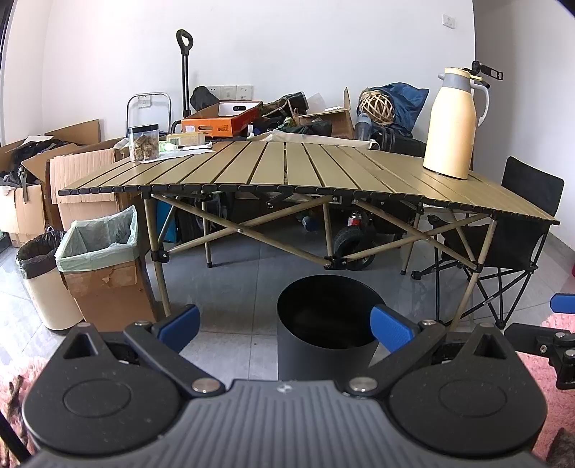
How far away does the green bag at x=104, y=262 sit from the point where this was shot? Roughly is fine.
Answer: 500 mm
How far away does the pale box at x=185, y=138 sit from the point where this was shot? Roughly is fine.
Answer: 765 mm
How far away does the spot at x=151, y=346 sit from the point where this was shot? Roughly is fine.
Answer: 74 mm
How far away does the folding table at x=287, y=169 sit from the point where this was shot? Roughly is fine.
Answer: 515 mm
How far away does the spot at x=281, y=309 sit from the point where this was shot? Roughly is fine.
Answer: 513 mm
How far away does the spot at x=183, y=218 sit from the point where this was shot? Roughly is fine.
Answer: 1140 mm
